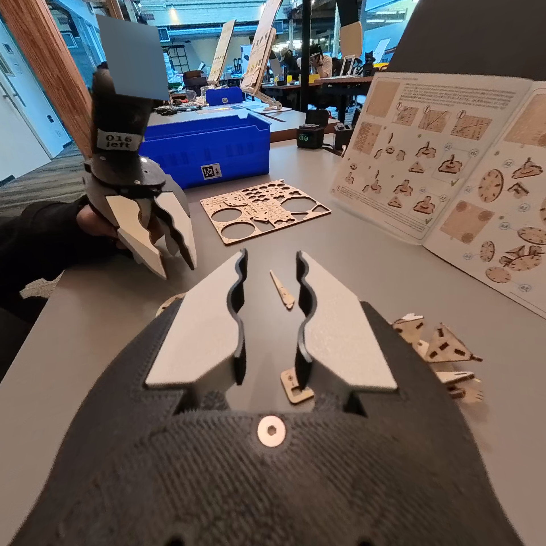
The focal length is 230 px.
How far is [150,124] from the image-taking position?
3.790ft

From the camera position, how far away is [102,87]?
186 millimetres

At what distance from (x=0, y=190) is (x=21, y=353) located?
4.323 metres

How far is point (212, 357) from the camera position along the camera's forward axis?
0.070m

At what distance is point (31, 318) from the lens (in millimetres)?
320

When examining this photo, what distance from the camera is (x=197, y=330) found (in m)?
0.079

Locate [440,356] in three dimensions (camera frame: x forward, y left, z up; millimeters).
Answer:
(167, -122, -61)

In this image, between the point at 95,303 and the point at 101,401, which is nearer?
the point at 101,401

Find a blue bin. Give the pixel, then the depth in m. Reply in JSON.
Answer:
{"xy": [206, 148], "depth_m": 0.467}

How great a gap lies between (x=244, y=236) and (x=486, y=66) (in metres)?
0.337

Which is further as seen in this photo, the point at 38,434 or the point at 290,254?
the point at 290,254

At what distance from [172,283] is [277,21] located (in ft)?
23.390

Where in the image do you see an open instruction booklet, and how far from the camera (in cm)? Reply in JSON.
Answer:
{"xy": [443, 177], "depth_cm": 26.7}

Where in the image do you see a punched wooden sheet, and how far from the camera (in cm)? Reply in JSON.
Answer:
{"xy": [221, 231], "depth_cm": 36.0}

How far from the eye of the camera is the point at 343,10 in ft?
6.757

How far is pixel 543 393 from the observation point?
0.527 feet

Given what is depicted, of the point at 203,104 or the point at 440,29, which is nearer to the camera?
the point at 440,29

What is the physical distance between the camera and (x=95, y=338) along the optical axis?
8.90 inches

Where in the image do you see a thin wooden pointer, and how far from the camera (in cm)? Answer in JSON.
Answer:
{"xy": [282, 291], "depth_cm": 25.1}

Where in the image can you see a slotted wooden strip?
(295, 387)

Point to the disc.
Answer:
[167, 304]

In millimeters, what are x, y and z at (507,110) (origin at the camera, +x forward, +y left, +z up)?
(218, -223, 155)

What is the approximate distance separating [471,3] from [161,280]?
1.597 feet
